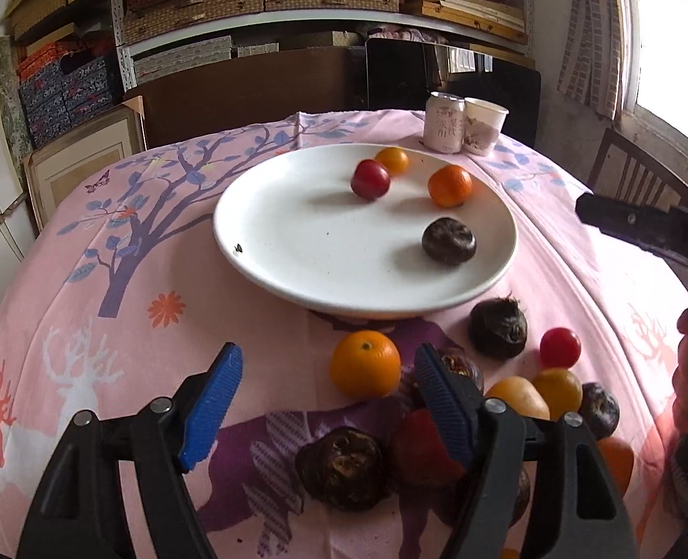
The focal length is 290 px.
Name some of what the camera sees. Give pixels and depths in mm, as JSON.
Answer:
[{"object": "red fruit", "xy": [370, 178], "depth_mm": 268}, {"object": "tablecloth", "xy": [94, 341], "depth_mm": 161}, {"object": "dark fruit", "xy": [448, 241], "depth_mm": 203}]

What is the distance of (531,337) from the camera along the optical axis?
0.18 meters

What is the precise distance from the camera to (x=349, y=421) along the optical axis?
0.470 feet

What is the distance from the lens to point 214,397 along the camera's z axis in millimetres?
82

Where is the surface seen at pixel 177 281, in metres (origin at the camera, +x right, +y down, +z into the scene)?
(-0.134, 0.002, 0.208)

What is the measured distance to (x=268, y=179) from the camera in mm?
281

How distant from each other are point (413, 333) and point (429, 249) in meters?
0.07

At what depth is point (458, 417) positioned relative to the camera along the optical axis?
72 mm

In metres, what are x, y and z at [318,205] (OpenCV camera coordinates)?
(-0.024, -0.071, 0.273)

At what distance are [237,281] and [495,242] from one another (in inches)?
8.09

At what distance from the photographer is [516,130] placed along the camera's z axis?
1135mm

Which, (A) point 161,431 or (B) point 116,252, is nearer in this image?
(A) point 161,431

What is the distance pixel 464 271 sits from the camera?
0.21 meters

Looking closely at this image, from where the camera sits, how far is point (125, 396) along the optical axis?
13.8 centimetres

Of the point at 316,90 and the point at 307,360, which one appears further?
the point at 316,90

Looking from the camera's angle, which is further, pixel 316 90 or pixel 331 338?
pixel 316 90

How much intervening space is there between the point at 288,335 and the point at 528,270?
0.21m

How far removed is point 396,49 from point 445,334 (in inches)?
43.48
